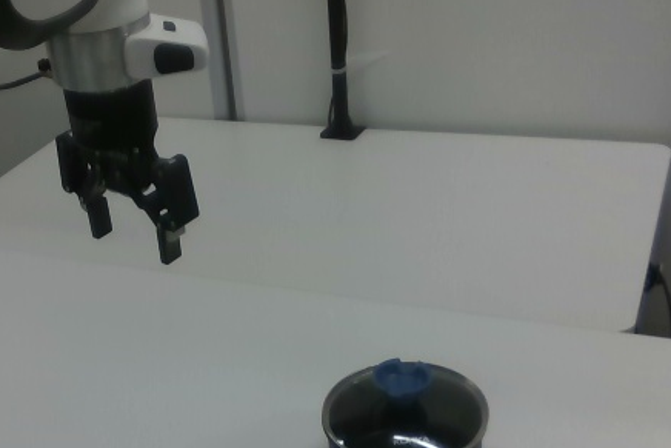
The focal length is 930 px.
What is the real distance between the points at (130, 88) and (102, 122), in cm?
4.2
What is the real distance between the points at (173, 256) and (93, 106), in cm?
15.2
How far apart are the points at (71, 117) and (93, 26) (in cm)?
9.1
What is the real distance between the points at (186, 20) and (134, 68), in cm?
7.8
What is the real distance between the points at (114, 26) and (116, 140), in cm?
9.5
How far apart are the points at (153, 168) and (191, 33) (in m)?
0.116
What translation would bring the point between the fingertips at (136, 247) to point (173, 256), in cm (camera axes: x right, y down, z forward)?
3.6, 1.2, -4.2
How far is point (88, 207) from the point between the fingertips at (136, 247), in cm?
5.9
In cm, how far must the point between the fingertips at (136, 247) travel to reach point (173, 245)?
6.1
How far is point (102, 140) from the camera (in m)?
0.778
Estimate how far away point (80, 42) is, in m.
0.724
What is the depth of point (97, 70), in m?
0.737
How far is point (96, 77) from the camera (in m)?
0.740
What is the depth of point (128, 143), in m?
0.782
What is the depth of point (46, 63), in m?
0.771
